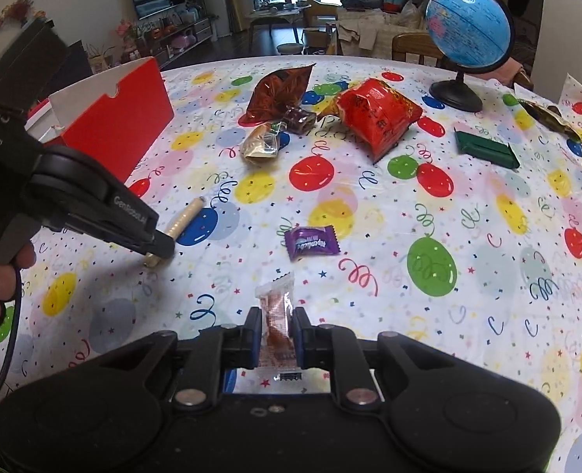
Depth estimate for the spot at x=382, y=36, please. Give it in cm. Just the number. 145.3
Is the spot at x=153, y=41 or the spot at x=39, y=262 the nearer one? spot at x=39, y=262
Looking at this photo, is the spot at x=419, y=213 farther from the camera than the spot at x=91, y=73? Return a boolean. false
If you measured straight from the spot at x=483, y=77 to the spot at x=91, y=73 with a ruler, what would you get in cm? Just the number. 261.4
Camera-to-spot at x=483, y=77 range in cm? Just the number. 59.1
